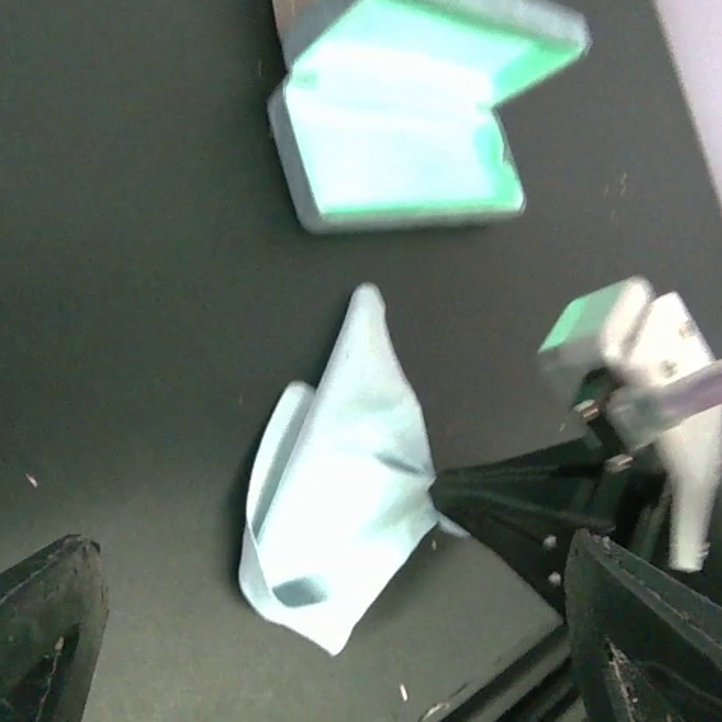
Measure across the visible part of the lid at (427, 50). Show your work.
Actual size: about 15.0 cm
Edges: (285, 50), (585, 50)
Apparent size = 585 - 285 = 300 px
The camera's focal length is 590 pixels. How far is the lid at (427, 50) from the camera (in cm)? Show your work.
Depth = focal length * actual size / apparent size = 590 * 15.0 / 300 = 29.5 cm
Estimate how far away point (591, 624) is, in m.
0.085
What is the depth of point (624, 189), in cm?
49.0
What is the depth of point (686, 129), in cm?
61.9
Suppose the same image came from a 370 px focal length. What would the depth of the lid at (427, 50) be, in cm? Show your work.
Depth = focal length * actual size / apparent size = 370 * 15.0 / 300 = 18.5 cm
